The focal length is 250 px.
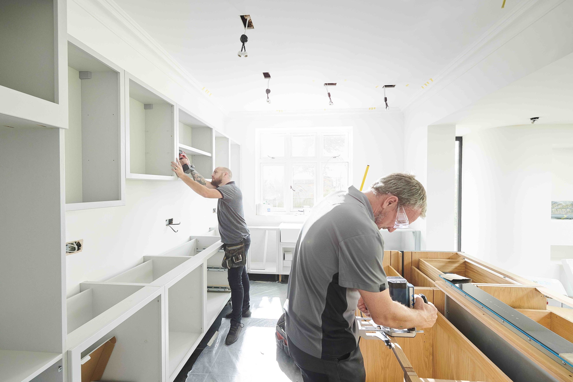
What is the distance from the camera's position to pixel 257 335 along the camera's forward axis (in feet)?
7.90

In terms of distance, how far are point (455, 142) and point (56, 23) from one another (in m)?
4.55

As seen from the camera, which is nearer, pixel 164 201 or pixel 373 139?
pixel 164 201

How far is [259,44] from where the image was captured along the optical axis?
2.18m

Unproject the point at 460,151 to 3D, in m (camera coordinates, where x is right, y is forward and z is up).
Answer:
(2.84, 4.09, 0.64)

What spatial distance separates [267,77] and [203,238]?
204 cm

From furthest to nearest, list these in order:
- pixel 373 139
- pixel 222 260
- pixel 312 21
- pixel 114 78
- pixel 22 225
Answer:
1. pixel 373 139
2. pixel 222 260
3. pixel 312 21
4. pixel 114 78
5. pixel 22 225

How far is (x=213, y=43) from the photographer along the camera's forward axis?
2.17 metres

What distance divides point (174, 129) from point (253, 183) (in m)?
2.42

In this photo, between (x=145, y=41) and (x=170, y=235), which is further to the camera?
(x=170, y=235)

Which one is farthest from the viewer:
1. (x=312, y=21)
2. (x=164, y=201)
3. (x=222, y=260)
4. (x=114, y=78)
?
(x=222, y=260)

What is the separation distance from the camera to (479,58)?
222 cm

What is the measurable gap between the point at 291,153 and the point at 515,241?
11.7 feet

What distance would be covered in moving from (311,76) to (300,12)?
3.37 feet

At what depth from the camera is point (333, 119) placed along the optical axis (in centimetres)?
425

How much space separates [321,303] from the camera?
1005 mm

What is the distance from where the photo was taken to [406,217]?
123 centimetres

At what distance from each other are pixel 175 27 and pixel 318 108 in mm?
2506

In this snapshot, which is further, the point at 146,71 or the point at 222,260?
the point at 222,260

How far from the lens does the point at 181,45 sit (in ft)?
7.23

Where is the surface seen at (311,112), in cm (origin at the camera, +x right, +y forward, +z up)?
(43, 420, 132)

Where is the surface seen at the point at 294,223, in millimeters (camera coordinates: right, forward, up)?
(132, 4211, -553)

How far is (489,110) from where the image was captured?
2615 mm
